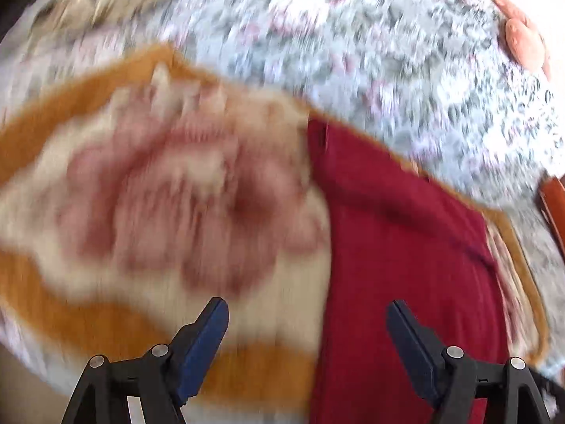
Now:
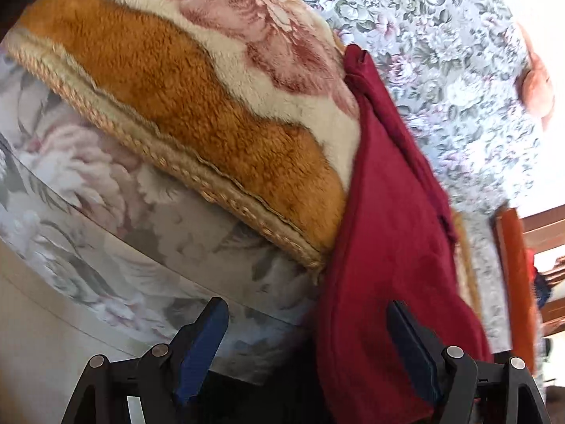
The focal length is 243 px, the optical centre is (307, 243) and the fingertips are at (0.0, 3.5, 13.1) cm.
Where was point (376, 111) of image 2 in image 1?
[354, 201]
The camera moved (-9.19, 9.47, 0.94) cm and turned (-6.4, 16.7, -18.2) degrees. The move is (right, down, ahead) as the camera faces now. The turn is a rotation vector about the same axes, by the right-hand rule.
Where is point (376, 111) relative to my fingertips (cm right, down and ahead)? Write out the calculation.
In image 1: (354, 201)
Lens distortion: too large to triangulate
Depth by eye ≈ 27.4 cm
Right of the camera ≈ 9.0 cm
Down from the camera ≈ -17.2 cm
Offset = (right, down, depth) − fingertips = (9.0, -17.2, 27.4) − (0.0, 3.5, 13.1) = (9.0, -20.7, 14.3) cm
Between the fingers? no
